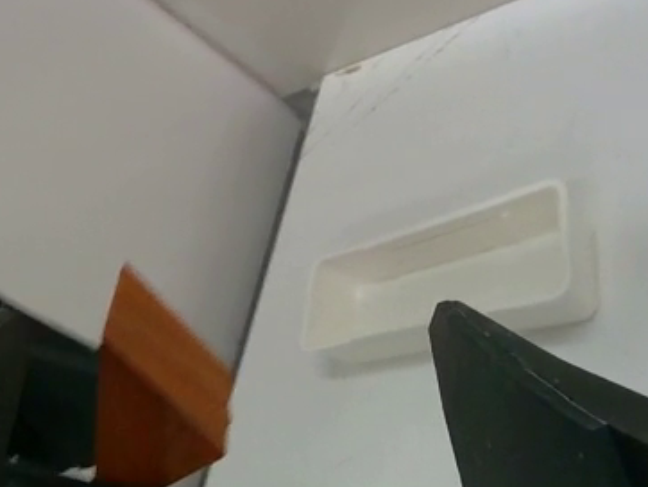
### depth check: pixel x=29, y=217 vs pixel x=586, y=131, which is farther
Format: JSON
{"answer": "pixel x=29, y=217"}

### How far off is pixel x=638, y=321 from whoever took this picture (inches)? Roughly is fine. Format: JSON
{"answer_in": 20}

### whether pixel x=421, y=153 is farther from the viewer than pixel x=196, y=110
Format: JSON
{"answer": false}

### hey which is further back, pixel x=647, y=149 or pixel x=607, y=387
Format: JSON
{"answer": "pixel x=647, y=149"}

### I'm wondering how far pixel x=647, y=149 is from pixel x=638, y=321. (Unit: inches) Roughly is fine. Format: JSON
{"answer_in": 6}

